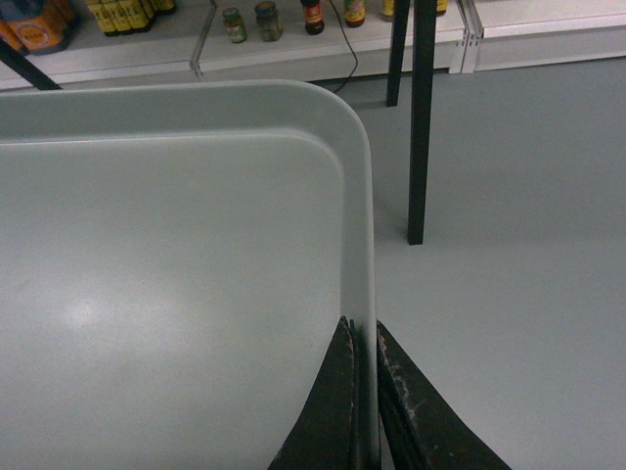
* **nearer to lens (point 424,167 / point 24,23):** Point 424,167.
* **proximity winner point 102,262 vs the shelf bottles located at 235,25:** Point 102,262.
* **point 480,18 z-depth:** 128.0 cm.
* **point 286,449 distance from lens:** 6.1 cm.
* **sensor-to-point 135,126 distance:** 14.5 cm.
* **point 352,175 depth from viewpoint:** 13.0 cm.
